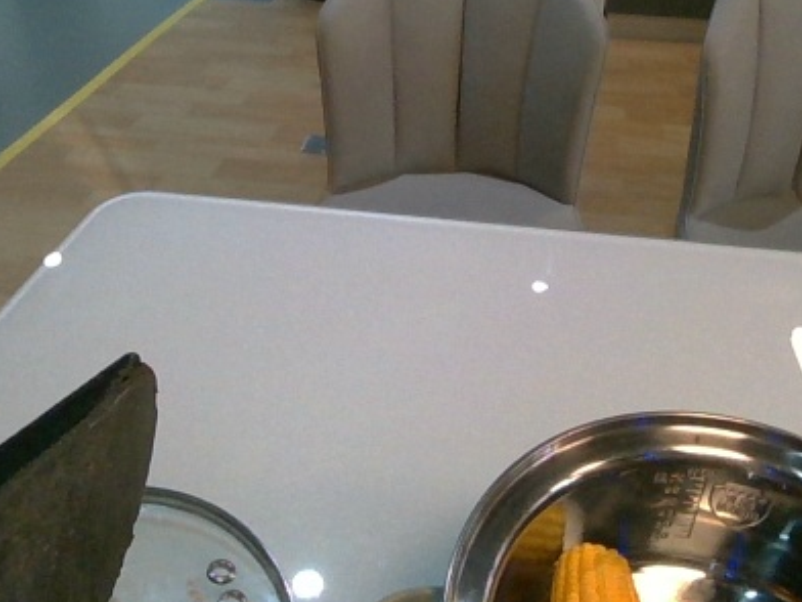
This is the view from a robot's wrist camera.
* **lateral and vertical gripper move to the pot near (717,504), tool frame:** 14 centimetres to the right; 24 centimetres down
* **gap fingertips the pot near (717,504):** 34 centimetres
